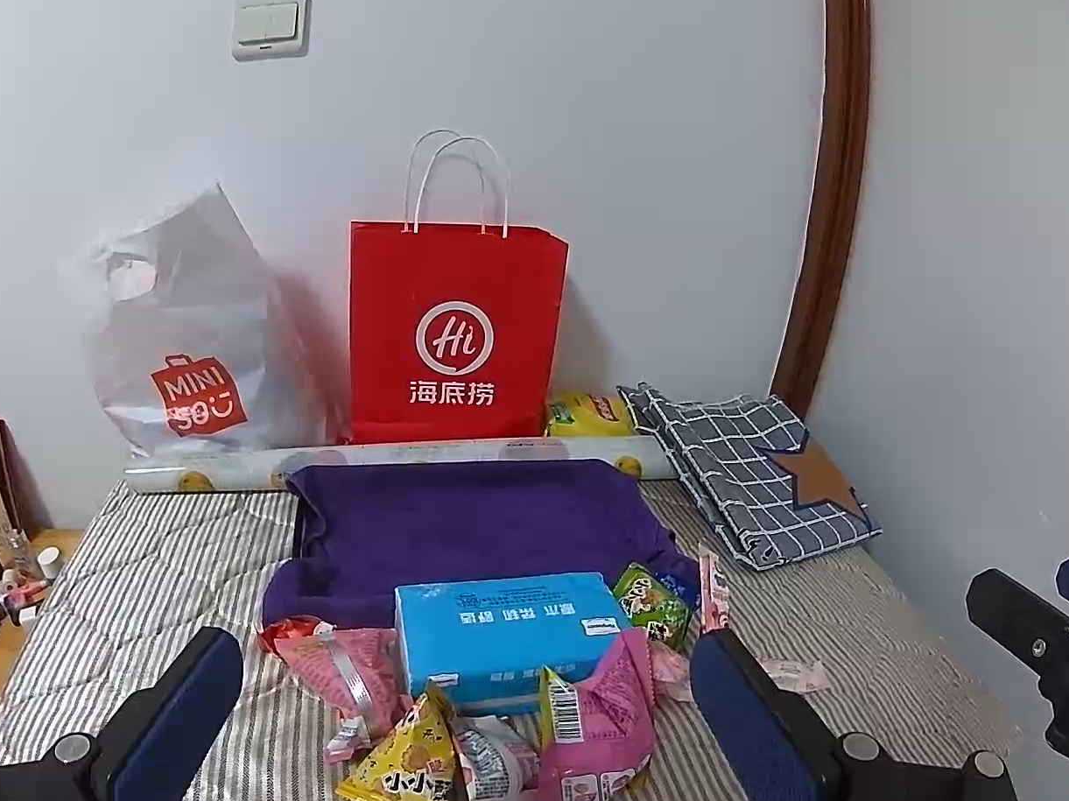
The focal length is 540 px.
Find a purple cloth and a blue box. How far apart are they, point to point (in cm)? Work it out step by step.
Purple cloth: at (401, 524), depth ≈ 51.8 cm
Blue box: at (484, 638), depth ≈ 32.6 cm
Offset in the image plane ≈ 9.2 cm
Depth offset = 51.8 - 32.6 = 19.2 cm
Distance = sqrt(offset in the image plane^2 + depth offset^2) = sqrt(9.2^2 + 19.2^2) = 21.3 cm
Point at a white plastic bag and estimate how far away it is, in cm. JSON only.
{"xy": [193, 346], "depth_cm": 47.4}
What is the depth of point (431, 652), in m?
0.314
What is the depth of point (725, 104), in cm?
53.7
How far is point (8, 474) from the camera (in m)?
0.624
